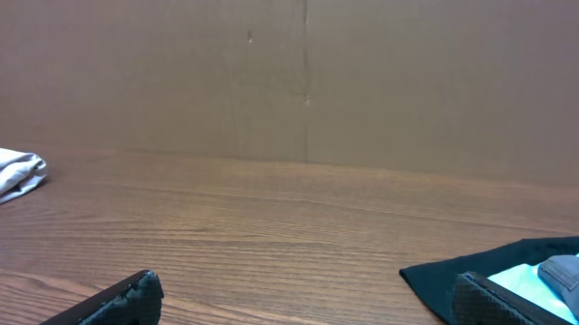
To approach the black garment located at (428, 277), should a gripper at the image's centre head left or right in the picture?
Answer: Right
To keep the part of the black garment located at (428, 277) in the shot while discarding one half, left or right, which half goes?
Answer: Left
